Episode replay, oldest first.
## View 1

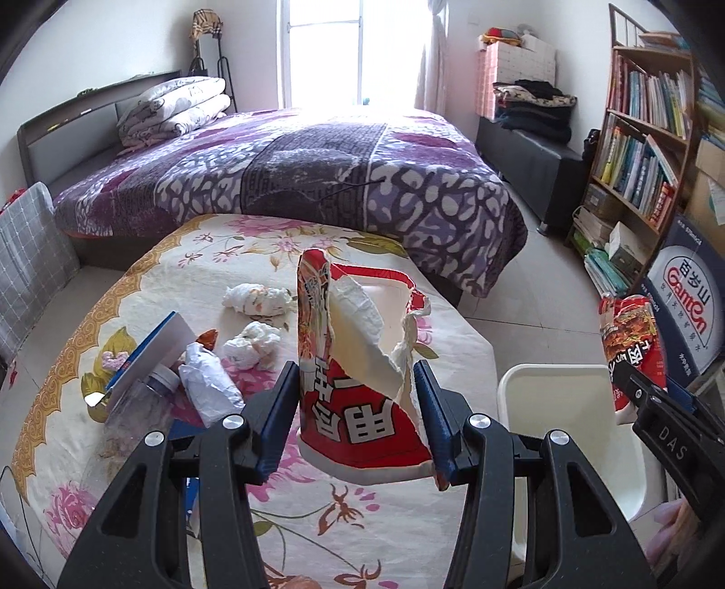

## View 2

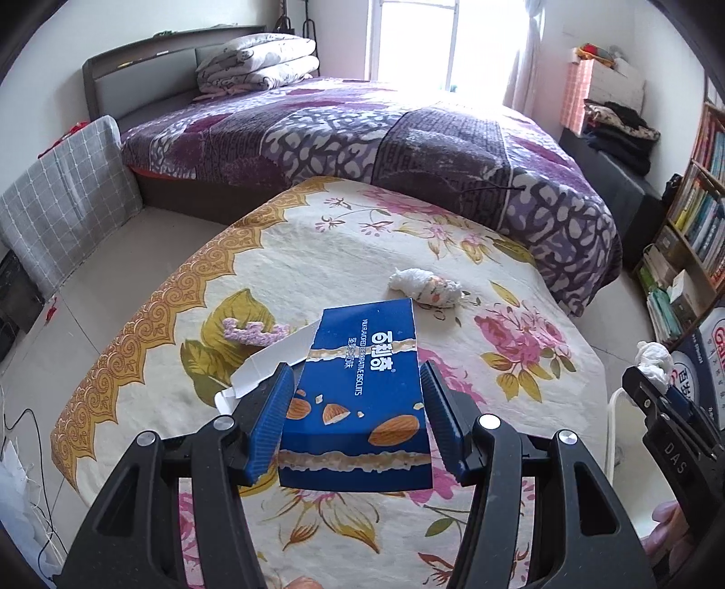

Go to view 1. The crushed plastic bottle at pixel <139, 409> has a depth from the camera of 0.19 metres.
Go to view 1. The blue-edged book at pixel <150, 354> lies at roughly 0.22 metres from the camera.
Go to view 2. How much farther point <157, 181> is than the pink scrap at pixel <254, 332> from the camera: 0.55 metres.
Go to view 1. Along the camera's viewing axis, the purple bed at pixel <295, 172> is 0.50 metres out.
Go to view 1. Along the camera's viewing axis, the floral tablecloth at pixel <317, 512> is 0.18 metres out.
